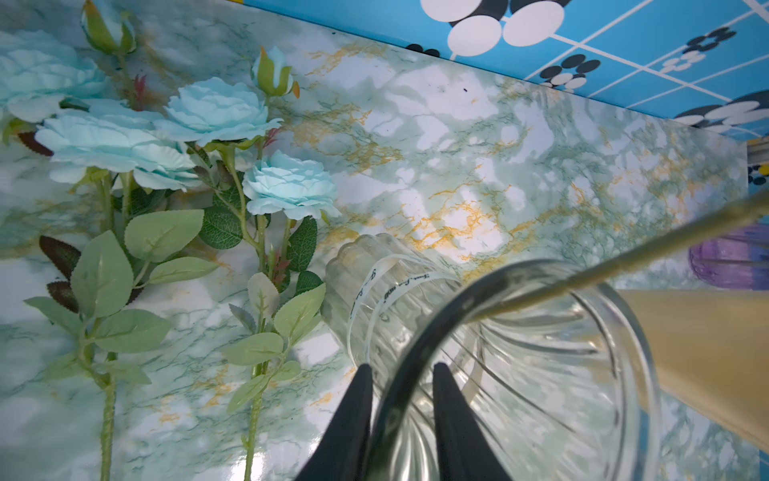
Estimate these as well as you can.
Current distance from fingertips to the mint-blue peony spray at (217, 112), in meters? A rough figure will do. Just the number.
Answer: 0.18
